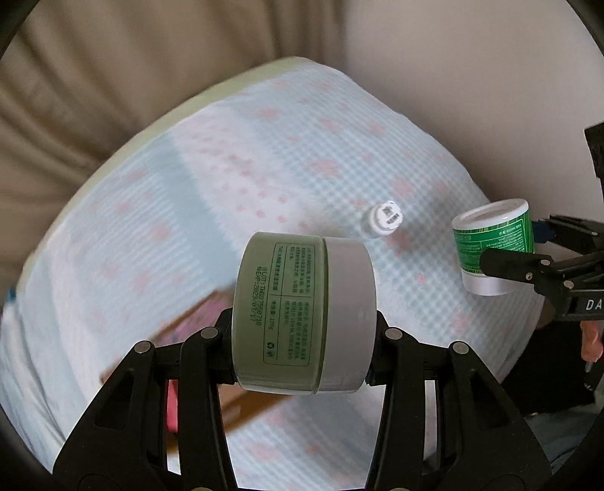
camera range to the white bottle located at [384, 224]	29 cm
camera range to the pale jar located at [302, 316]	7 cm
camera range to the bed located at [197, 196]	43 cm
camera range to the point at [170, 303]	35 cm
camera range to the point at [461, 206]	40 cm
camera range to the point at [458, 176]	43 cm
